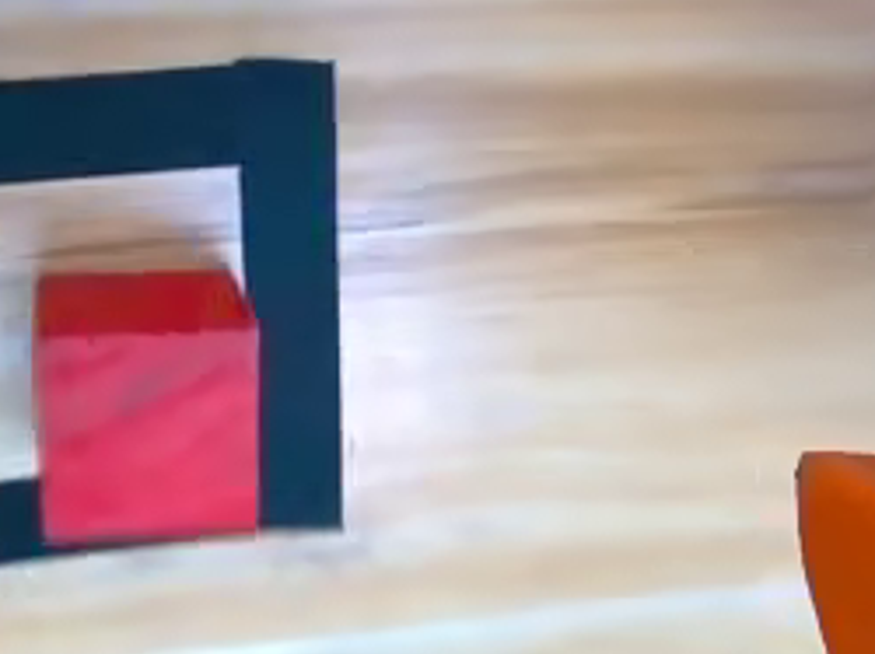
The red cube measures 3.9 cm across.
